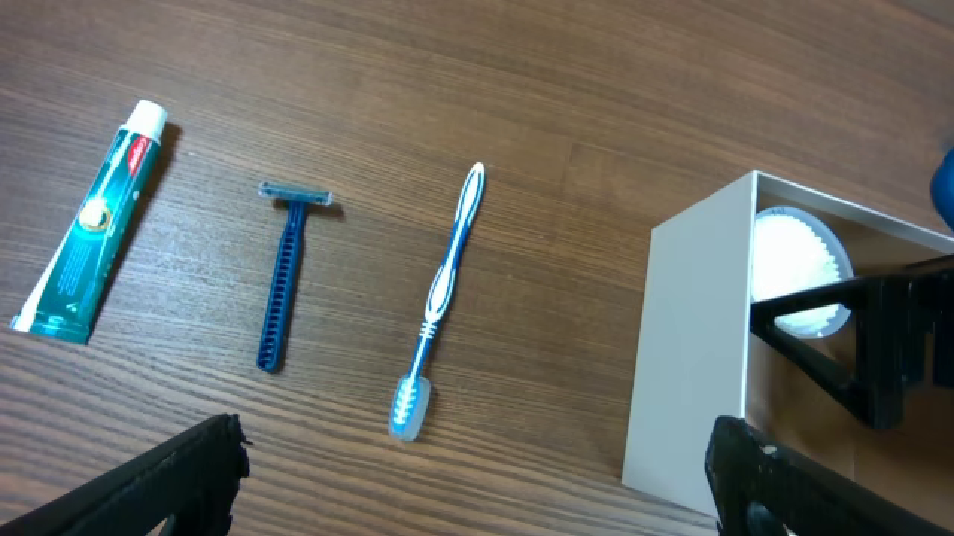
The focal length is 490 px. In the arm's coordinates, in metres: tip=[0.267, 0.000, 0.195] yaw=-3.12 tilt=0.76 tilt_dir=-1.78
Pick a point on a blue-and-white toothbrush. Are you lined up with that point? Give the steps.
Blue-and-white toothbrush: at (412, 393)
Spot straight below the gripper: (404, 417)
Gap right in the picture ≈ 0.003 m
Gap up in the picture ≈ 0.013 m
Picture right, in the arm's axes = (cos(yaw), sin(yaw)) = (cos(-3.12), sin(-3.12)) = (-1.000, -0.022)
Picture up, in the arm's axes = (-sin(yaw), cos(yaw)) = (0.022, -1.000)
Move = gap right · picture right + gap up · picture up = 0.003 · (-1.000, -0.022) + 0.013 · (0.022, -1.000) = (-0.003, -0.013) m
New position = tip + move = (0.267, 0.000) + (-0.003, -0.013) = (0.264, -0.013) m
Length of the move = √((-0.003)² + (-0.013)²) = 0.013 m
Lined up (within 0.02 m)? 0.013 < 0.02, so yes
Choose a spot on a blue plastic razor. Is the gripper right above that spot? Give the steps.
Blue plastic razor: at (300, 195)
Spot straight below the gripper: (404, 417)
Gap right in the picture ≈ -0.069 m
Gap up in the picture ≈ 0.130 m
Picture right, in the arm's axes = (cos(yaw), sin(yaw)) = (cos(-3.12), sin(-3.12)) = (-1.000, -0.022)
Picture up, in the arm's axes = (-sin(yaw), cos(yaw)) = (0.022, -1.000)
Move = gap right · picture right + gap up · picture up = -0.069 · (-1.000, -0.022) + 0.130 · (0.022, -1.000) = (0.072, -0.128) m
New position = tip + move = (0.267, 0.000) + (0.072, -0.128) = (0.339, -0.128) m
Length of the move = √(0.072² + (-0.128)²) = 0.147 m
Lined up (within 0.02 m)? 0.147 ≥ 0.02, so no
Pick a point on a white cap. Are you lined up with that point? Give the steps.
White cap: at (146, 118)
Spot straight below the gripper: (404, 417)
Gap right in the picture ≈ -0.160 m
Gap up in the picture ≈ 0.169 m
Picture right, in the arm's axes = (cos(yaw), sin(yaw)) = (cos(-3.12), sin(-3.12)) = (-1.000, -0.022)
Picture up, in the arm's axes = (-sin(yaw), cos(yaw)) = (0.022, -1.000)
Move = gap right · picture right + gap up · picture up = -0.160 · (-1.000, -0.022) + 0.169 · (0.022, -1.000) = (0.164, -0.165) m
New position = tip + move = (0.267, 0.000) + (0.164, -0.165) = (0.431, -0.165) m
Length of the move = √(0.164² + (-0.165)²) = 0.233 m
Lined up (within 0.02 m)? 0.233 ≥ 0.02, so no
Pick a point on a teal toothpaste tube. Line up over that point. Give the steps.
Teal toothpaste tube: at (57, 313)
Spot straight below the gripper: (404, 417)
Gap right in the picture ≈ -0.189 m
Gap up in the picture ≈ 0.052 m
Picture right, in the arm's axes = (cos(yaw), sin(yaw)) = (cos(-3.12), sin(-3.12)) = (-1.000, -0.022)
Picture up, in the arm's axes = (-sin(yaw), cos(yaw)) = (0.022, -1.000)
Move = gap right · picture right + gap up · picture up = -0.189 · (-1.000, -0.022) + 0.052 · (0.022, -1.000) = (0.190, -0.048) m
New position = tip + move = (0.267, 0.000) + (0.190, -0.048) = (0.457, -0.048) m
Length of the move = √(0.190² + (-0.048)²) = 0.196 m
Lined up before moving (within 0.02 m)? 0.196 ≥ 0.02, so no
